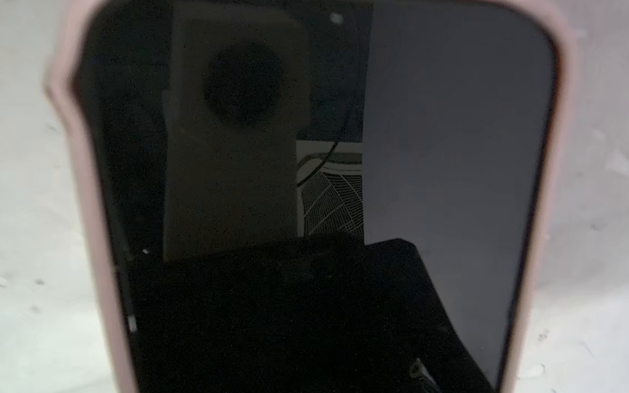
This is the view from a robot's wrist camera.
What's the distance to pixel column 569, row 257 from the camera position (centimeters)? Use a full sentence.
Pixel column 569, row 257 lies at roughly 10.3 cm from the camera.
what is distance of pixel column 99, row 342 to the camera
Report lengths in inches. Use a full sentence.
The camera is separated from pixel column 99, row 342 by 4.5 in.
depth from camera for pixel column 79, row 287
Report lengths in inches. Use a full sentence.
Measured from the camera, pixel column 79, row 287 is 4.2 in away.
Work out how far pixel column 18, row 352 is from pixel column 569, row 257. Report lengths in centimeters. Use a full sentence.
The estimated distance from pixel column 569, row 257 to pixel column 18, row 352 is 16.6 cm.
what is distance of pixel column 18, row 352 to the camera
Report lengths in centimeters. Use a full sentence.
In camera coordinates, pixel column 18, row 352 has a depth of 11.4 cm.
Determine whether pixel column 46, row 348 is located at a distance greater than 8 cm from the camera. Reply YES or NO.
YES
